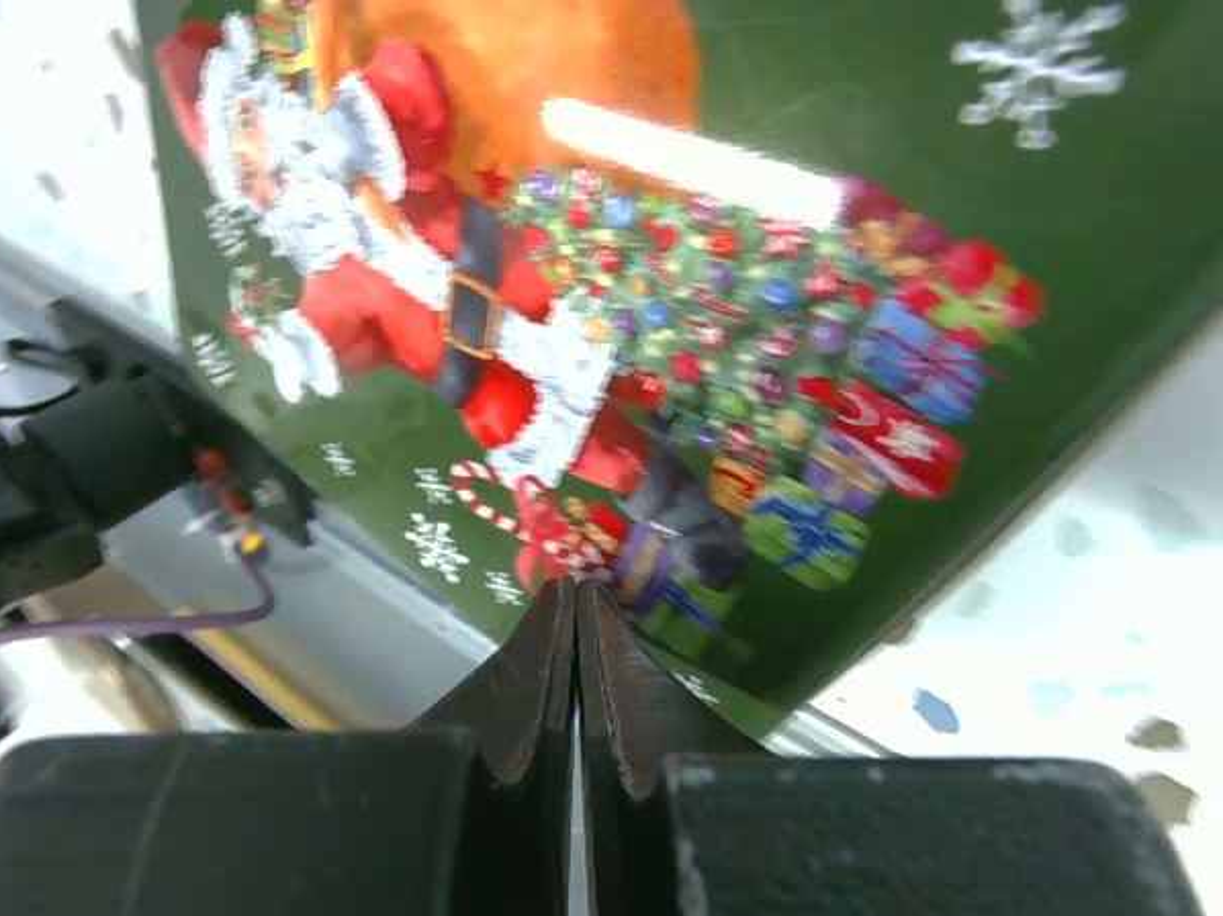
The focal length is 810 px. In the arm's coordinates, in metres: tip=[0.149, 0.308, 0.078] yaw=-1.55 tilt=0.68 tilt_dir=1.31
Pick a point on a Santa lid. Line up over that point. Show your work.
Santa lid: at (211, 66)
Spot straight below the gripper: (584, 593)
Gap right in the picture ≈ -0.077 m
Gap up in the picture ≈ 0.081 m
Picture right, in the arm's axes = (cos(yaw), sin(yaw)) = (cos(-1.55), sin(-1.55)) = (0.021, -1.000)
Picture up, in the arm's axes = (-sin(yaw), cos(yaw)) = (1.000, 0.021)
Move = gap right · picture right + gap up · picture up = -0.077 · (0.021, -1.000) + 0.081 · (1.000, 0.021) = (0.079, 0.079) m
New position = tip + move = (0.149, 0.308) + (0.079, 0.079) = (0.228, 0.387) m
Distance to move = √(0.079² + 0.079²) = 0.112 m
Already lined up (within 0.02 m)? 0.112 ≥ 0.02, so no
